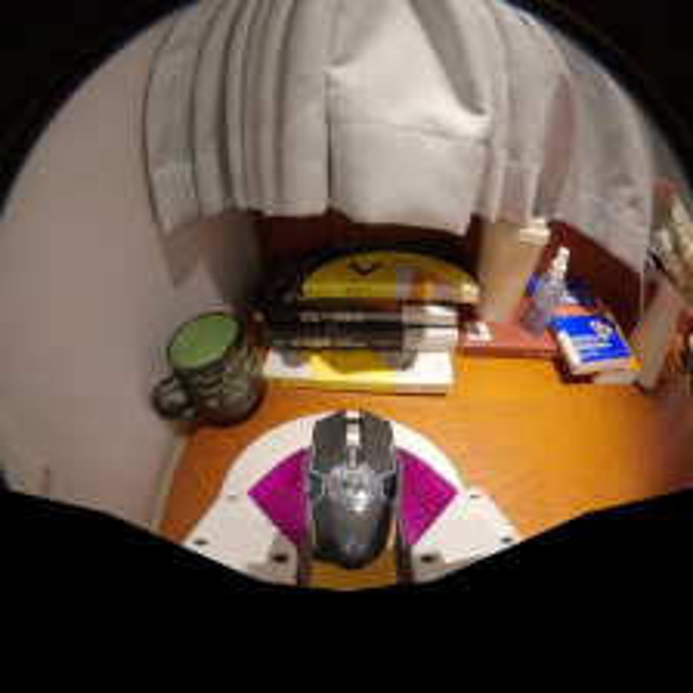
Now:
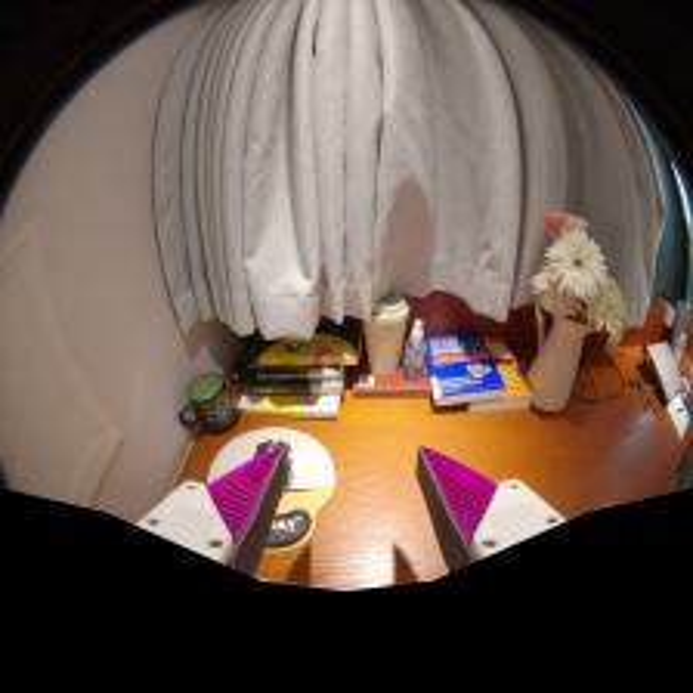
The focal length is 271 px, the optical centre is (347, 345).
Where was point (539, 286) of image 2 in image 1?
[667, 245]
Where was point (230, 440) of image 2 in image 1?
[254, 439]
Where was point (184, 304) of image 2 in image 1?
[171, 181]
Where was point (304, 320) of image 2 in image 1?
[463, 188]
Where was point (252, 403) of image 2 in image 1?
[290, 367]
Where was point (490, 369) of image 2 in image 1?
[611, 330]
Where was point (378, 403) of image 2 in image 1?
[496, 367]
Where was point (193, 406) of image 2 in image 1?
[178, 380]
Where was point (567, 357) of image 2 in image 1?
[669, 329]
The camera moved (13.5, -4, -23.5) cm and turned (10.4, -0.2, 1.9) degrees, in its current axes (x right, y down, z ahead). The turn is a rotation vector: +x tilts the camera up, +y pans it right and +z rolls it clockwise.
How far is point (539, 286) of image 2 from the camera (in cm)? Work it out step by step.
Match in image 1: (667, 245)
Lens distortion: too large to triangulate
Depth by eye ≈ 36.2 cm
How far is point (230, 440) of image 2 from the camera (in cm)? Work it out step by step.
Match in image 1: (254, 439)
Lens distortion: too large to triangulate
Depth by eye ≈ 48.0 cm
